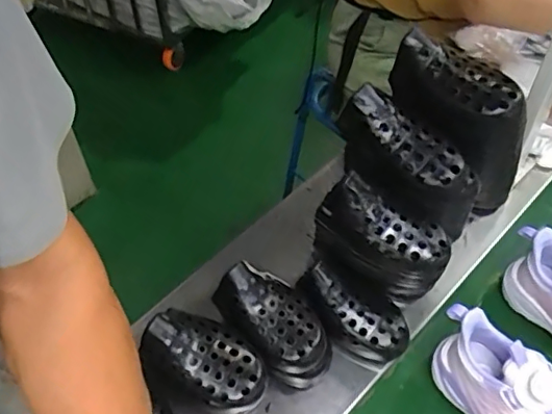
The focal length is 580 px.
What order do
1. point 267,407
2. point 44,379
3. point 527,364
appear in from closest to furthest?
point 44,379 → point 527,364 → point 267,407

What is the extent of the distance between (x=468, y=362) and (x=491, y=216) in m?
0.253

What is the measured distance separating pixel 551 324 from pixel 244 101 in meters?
1.796

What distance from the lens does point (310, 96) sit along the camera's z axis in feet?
4.749

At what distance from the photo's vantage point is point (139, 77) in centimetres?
231.0

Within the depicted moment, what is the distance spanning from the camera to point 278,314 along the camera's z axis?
1.859 ft

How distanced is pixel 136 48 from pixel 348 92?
4.493ft

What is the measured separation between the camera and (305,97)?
4.882ft

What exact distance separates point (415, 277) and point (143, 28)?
188.1 centimetres

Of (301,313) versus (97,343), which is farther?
(301,313)

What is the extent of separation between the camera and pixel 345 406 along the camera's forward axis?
23.21 inches

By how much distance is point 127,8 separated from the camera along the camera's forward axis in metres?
2.142

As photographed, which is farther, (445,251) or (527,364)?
(445,251)

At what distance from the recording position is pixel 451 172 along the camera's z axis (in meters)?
0.589

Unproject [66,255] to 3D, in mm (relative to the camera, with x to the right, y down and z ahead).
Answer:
(-135, 31, 370)

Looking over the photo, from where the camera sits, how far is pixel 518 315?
691mm

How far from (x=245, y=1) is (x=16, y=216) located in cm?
180.3

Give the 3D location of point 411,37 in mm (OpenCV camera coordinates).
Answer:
(149, -186, 633)

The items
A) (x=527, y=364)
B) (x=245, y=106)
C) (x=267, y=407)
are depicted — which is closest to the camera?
(x=527, y=364)

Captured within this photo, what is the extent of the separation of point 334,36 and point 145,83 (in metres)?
1.258

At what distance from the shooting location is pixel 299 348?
546 millimetres

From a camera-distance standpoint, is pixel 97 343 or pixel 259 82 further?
pixel 259 82

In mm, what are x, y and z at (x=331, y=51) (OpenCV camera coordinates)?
(123, -343, 1271)
